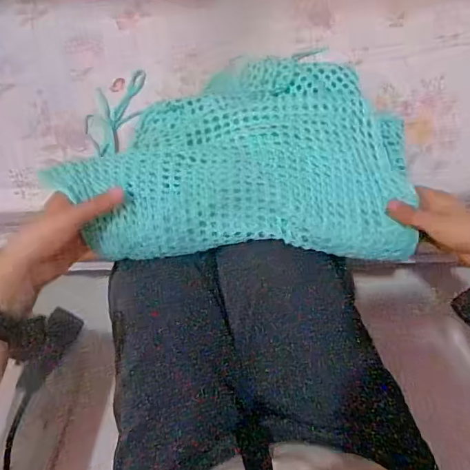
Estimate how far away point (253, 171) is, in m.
0.456
